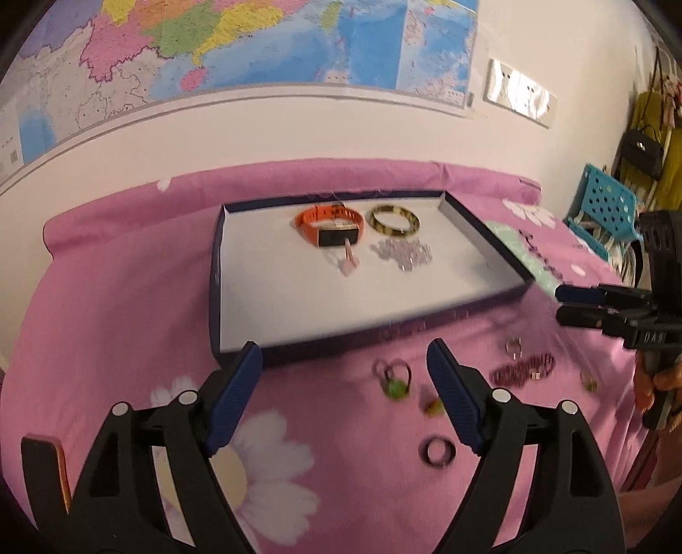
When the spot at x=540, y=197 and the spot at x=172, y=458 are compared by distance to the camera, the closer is the spot at x=172, y=458.
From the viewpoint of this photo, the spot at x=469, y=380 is eight centimetres away.
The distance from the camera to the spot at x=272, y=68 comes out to twenty-four centimetres.
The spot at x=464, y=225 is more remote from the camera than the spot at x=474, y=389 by twenty-four centimetres.
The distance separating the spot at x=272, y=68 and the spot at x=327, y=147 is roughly fourteen centimetres.
